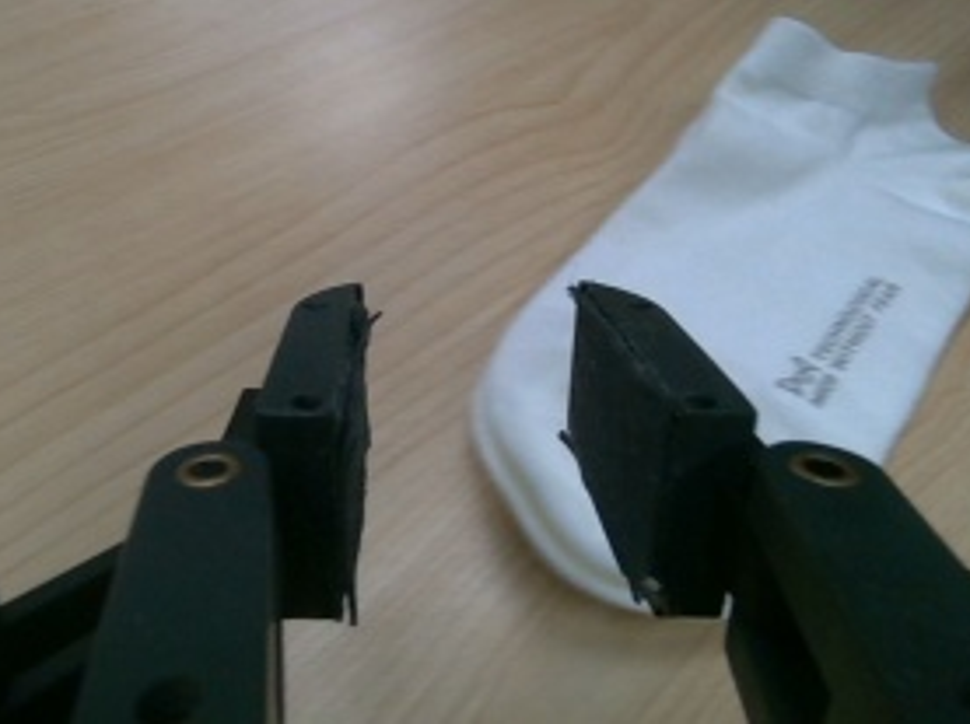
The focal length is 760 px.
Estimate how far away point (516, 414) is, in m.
0.163
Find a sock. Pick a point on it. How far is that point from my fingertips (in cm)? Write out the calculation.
Where the fingertips would meet: at (461, 347), depth ≈ 11.2 cm
Sock: at (817, 229), depth ≈ 19.6 cm
Ahead = object depth - fingertip depth = 19.6 - 11.2 = 8.4 cm
Right of the fingertips ≈ 10.1 cm
Down from the fingertips ≈ -2.6 cm
Total distance = √(ahead² + right² + down²) = √(8.4² + 10.1² + (-2.6)²) = 13.4 cm
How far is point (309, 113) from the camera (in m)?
0.243
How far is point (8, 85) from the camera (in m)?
0.258
